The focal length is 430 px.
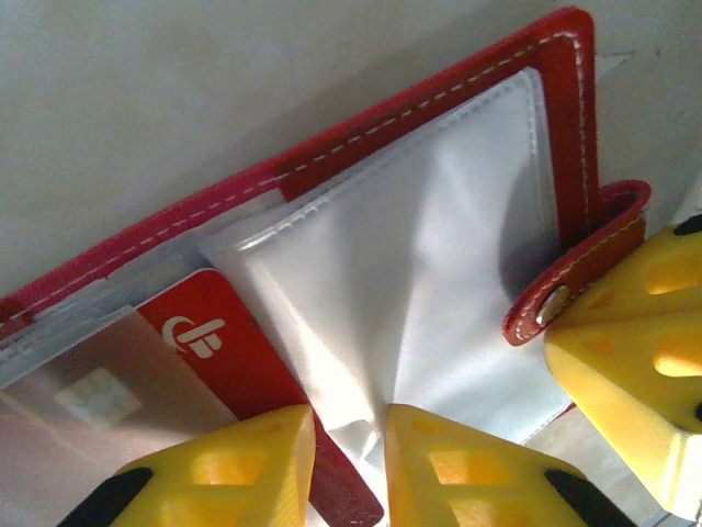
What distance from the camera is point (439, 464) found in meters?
0.071

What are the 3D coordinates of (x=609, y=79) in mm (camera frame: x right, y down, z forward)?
(53, -38, 85)

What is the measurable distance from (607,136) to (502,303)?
4.2 cm

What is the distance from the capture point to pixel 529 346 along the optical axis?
11.1cm

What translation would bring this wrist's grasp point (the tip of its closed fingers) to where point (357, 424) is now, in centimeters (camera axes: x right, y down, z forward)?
(0.2, 0.2, 0.5)

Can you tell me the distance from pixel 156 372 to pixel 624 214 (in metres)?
0.100

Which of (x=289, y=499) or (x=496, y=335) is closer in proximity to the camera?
(x=289, y=499)

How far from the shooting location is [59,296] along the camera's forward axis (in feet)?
0.224

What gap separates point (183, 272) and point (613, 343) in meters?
0.085

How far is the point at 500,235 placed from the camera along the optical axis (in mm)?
92

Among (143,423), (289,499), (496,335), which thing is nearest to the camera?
(289,499)

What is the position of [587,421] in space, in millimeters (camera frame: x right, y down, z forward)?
(79, 50, 138)

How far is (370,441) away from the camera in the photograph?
4.07 inches

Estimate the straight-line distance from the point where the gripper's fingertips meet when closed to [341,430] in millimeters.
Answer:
6

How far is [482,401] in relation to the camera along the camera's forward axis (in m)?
0.115

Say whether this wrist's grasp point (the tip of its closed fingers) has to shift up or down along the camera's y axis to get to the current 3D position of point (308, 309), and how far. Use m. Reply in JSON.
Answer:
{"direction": "up", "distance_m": 0.026}

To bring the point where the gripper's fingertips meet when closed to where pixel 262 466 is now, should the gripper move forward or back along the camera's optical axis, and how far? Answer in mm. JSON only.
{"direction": "back", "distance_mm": 23}

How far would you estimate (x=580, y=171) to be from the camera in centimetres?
9.0

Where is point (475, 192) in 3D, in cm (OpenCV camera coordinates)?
(2.6, -1.5, 8.4)

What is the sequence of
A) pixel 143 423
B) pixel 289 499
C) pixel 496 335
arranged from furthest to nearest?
pixel 496 335, pixel 143 423, pixel 289 499

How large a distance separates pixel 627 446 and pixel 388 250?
63mm

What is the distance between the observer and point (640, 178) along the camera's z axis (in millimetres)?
100

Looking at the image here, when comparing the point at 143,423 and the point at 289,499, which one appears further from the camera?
the point at 143,423

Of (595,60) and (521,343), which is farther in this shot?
(521,343)

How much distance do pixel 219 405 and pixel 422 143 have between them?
63mm

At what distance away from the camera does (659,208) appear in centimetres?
10.6
